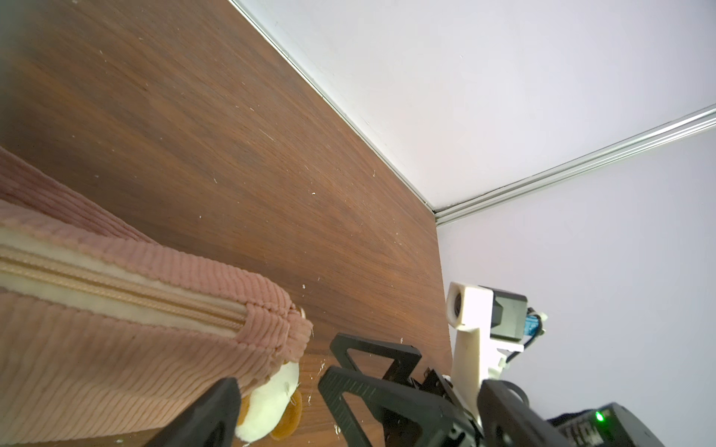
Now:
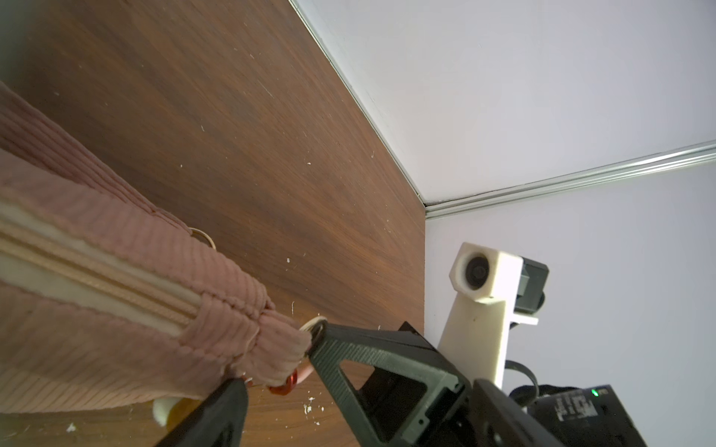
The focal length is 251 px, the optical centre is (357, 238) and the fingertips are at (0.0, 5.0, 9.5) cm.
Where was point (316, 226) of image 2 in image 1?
[326, 250]
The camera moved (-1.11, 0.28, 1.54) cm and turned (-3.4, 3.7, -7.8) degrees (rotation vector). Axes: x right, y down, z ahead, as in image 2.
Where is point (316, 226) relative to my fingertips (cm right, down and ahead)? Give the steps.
In image 1: (326, 250)
Lens distortion: small
Without the rotation = (326, 250) rotated by (3.4, -3.7, 7.8) degrees = (309, 230)
Shift in x = 309 - 316 = -7 px, too small to triangulate
Estimated depth ≈ 34.5 cm
Right of the camera ≈ -5.8 cm
Down from the camera ≈ -1.6 cm
Offset = (right, down, depth) - fingertips = (-5.8, -1.6, 34.5) - (0.0, 5.0, 9.5) = (-5.8, -6.6, 25.0) cm
Is that point where the fingertips would close? no
